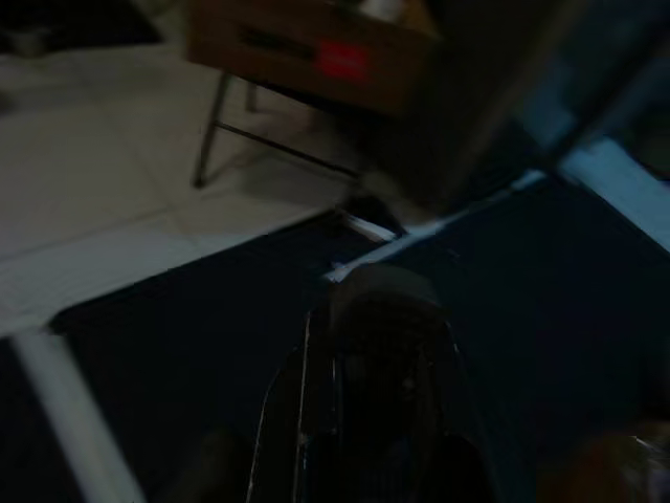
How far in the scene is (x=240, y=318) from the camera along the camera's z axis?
2.928 ft

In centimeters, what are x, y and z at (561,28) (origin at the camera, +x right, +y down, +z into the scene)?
(45.2, -43.7, 84.6)

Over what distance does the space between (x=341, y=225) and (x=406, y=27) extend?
529 millimetres

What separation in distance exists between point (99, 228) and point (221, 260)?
10.89 inches

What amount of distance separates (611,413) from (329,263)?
74.8 cm

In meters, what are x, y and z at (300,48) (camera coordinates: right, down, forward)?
(-0.065, -0.366, 0.781)

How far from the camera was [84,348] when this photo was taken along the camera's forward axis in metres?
0.780

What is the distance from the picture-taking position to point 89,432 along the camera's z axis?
2.285ft

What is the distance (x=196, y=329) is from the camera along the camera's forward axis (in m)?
0.854

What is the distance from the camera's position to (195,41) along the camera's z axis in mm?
768

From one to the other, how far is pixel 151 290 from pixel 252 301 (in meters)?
0.211

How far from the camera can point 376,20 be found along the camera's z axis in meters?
0.751

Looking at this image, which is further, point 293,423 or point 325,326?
point 325,326

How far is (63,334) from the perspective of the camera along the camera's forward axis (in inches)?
30.87

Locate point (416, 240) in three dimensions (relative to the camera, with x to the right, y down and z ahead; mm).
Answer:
(226, -17, 1196)

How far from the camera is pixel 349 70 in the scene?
2.668 ft

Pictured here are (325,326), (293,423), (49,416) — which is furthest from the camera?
(49,416)

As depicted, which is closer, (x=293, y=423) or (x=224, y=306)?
(x=293, y=423)

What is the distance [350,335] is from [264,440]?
0.025m

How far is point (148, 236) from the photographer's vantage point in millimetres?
964

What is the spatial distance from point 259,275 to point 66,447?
18.48 inches

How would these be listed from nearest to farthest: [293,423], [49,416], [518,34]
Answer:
[293,423] < [49,416] < [518,34]
